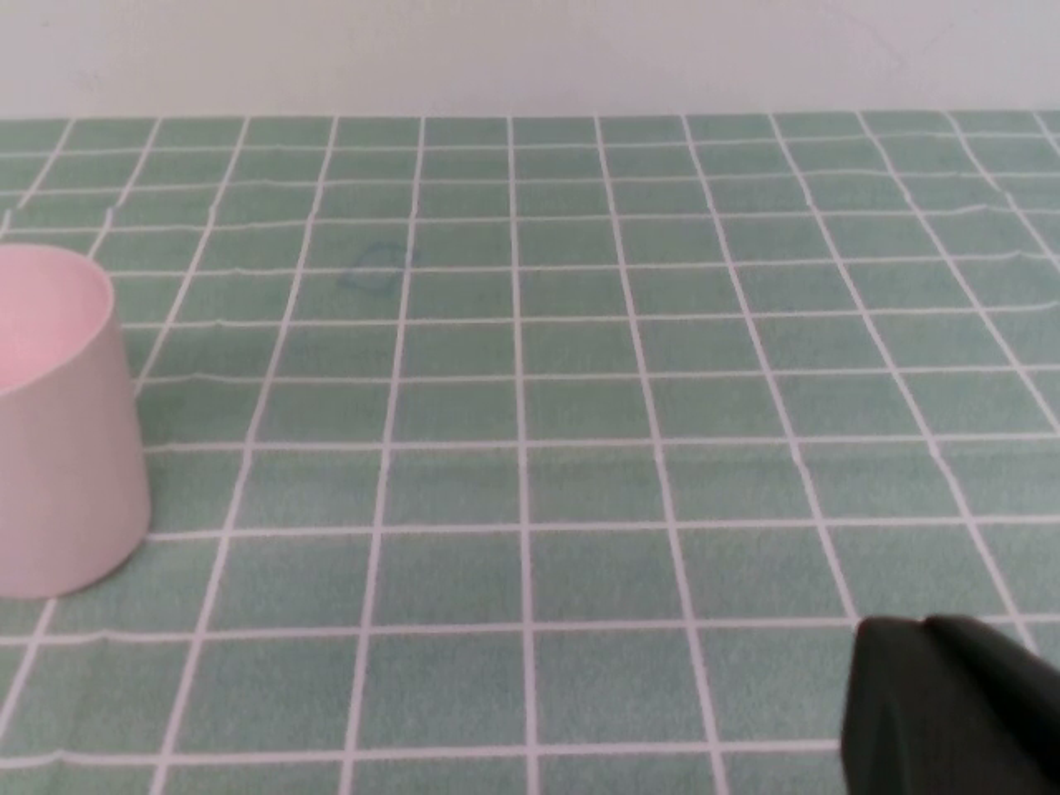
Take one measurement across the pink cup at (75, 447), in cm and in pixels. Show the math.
Physical size ≈ 10.4 cm
Endpoints: (75, 254), (75, 590)
Apparent size = 590 - 254 = 336 px
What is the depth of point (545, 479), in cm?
36.4
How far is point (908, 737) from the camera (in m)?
0.086
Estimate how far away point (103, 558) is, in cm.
31.8
